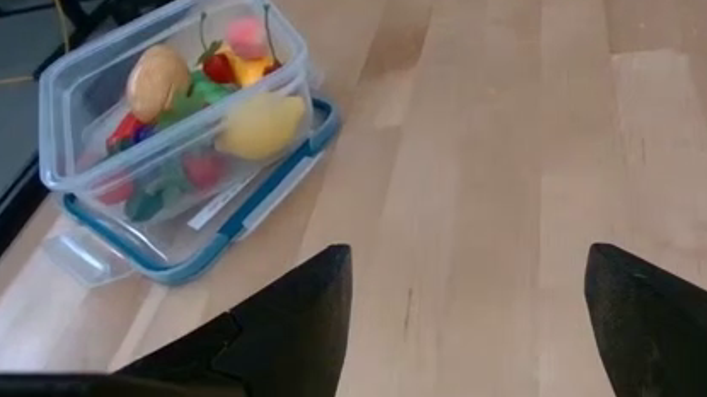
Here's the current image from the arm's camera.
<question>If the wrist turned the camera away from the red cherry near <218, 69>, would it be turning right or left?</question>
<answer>right</answer>
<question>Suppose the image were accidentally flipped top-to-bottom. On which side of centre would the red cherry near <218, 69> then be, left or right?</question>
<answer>left</answer>
